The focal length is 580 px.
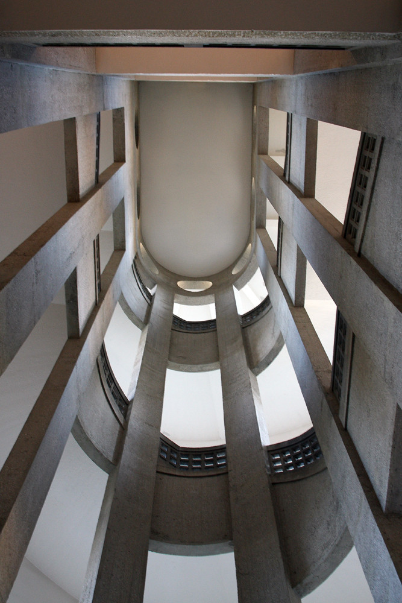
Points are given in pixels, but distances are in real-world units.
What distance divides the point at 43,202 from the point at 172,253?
5.73 meters

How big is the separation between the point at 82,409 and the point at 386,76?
5.34 meters

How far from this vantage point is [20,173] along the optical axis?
360 inches

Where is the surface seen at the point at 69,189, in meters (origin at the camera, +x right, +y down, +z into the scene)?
(-1.47, -1.26, 6.55)

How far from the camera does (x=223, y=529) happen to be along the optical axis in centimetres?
717

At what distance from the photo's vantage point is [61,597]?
11562 millimetres

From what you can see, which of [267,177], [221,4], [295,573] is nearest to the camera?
[221,4]

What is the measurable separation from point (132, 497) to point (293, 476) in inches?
77.4

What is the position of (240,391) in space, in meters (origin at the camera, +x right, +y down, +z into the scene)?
(0.63, 1.42, 9.21)

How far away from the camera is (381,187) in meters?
4.28

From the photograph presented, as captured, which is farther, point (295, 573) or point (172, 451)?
point (172, 451)

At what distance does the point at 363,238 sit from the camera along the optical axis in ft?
15.4

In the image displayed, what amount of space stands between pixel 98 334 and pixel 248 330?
13.5 feet

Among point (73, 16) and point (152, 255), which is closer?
point (73, 16)

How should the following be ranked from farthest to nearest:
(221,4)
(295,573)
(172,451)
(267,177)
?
1. (267,177)
2. (172,451)
3. (295,573)
4. (221,4)

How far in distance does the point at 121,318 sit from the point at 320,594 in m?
7.39

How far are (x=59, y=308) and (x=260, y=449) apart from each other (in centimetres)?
469

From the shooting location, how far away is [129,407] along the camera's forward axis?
8.85m

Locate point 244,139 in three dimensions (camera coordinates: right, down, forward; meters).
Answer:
(1.03, -3.79, 13.71)

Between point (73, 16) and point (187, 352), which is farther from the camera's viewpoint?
point (187, 352)

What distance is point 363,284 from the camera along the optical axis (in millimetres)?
4348

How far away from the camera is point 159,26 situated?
10.7 ft

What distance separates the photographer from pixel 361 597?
31.8 feet
